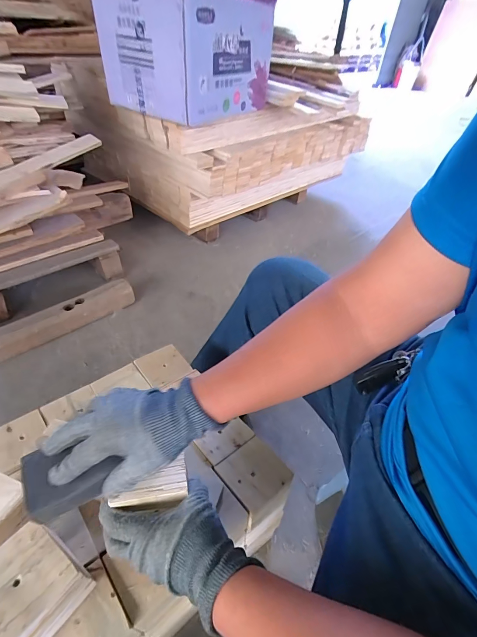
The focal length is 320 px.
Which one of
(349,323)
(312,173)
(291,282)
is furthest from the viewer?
(312,173)

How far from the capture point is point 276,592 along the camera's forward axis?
0.258 meters

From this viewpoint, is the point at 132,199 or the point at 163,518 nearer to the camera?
the point at 163,518

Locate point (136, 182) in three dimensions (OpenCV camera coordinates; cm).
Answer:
(-48.0, -62.7, 153.1)

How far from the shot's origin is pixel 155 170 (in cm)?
132.0

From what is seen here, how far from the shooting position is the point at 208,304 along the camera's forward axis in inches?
52.35

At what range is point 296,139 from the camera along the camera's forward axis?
144.9 centimetres

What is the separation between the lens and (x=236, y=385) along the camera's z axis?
0.339 m

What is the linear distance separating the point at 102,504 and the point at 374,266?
395mm

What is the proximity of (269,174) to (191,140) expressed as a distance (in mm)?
427

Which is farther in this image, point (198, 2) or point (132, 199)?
point (132, 199)

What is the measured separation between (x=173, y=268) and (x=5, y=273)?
601mm

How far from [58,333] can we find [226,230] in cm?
95.1

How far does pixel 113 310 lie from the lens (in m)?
1.182

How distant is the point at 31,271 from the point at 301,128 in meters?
1.258

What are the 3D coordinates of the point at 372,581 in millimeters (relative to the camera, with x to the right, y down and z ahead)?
(124, 244, 278)

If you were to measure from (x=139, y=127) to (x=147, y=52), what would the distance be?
267 mm

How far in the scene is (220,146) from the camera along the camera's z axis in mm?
1231

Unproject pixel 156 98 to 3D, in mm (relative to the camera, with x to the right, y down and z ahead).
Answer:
(-258, -684, 1048)

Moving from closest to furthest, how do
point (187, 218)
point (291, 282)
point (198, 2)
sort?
1. point (291, 282)
2. point (198, 2)
3. point (187, 218)

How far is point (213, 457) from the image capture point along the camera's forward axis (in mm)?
497

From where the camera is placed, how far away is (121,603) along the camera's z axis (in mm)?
349

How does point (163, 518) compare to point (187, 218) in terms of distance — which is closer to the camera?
point (163, 518)
